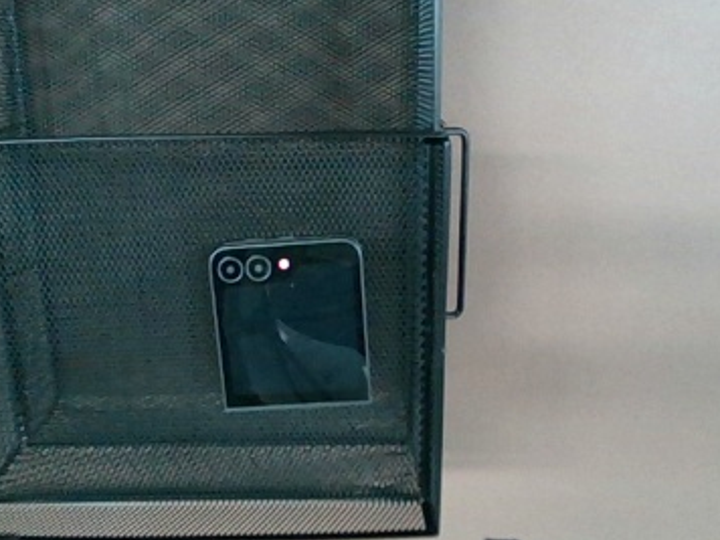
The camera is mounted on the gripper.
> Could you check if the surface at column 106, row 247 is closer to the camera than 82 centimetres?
yes
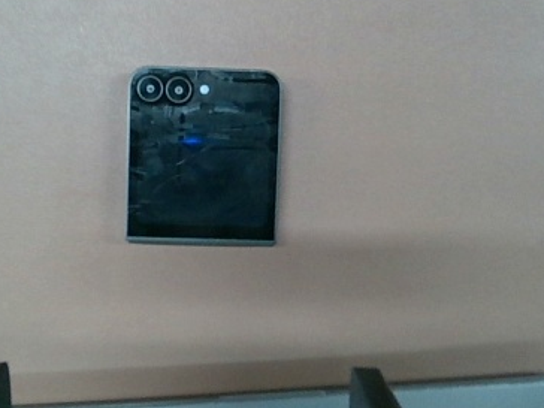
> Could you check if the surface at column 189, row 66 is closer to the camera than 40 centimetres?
yes
